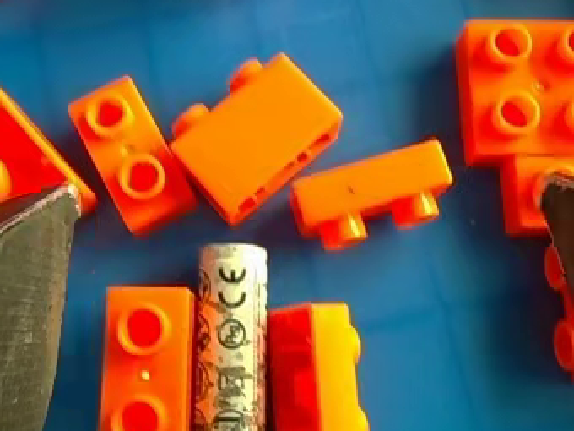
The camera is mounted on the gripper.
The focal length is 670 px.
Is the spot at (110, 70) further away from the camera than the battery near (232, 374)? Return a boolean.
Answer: true
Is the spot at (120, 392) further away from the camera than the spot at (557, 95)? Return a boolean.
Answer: false
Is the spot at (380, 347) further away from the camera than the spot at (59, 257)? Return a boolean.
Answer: true
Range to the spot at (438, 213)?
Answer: The depth is 13.4 cm.
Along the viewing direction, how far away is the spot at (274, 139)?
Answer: It's about 13.1 cm away.
